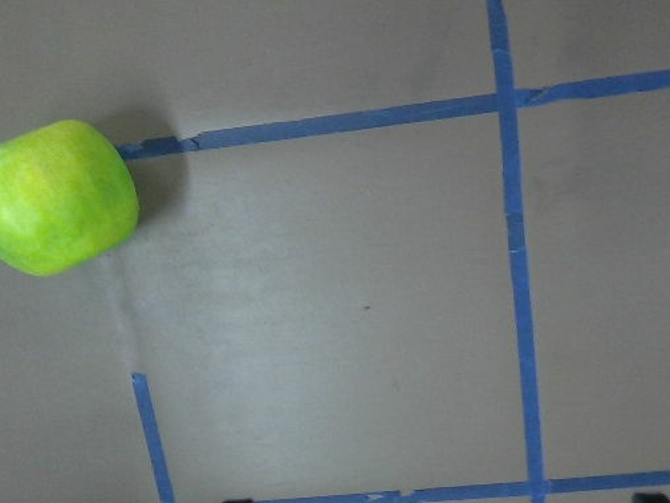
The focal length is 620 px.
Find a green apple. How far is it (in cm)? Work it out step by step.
Pixel: (51, 191)
Edges: (22, 135), (77, 263)
Size in pixels = √((77 − 22)² + (263 − 135)²) = 139 px
Actual size ≈ 6.7 cm
Depth = focal length × actual size ÷ size in pixels = 620 × 6.7 ÷ 139 = 29.9 cm
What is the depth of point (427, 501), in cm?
40.3
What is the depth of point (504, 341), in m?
0.373
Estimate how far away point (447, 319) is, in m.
0.372
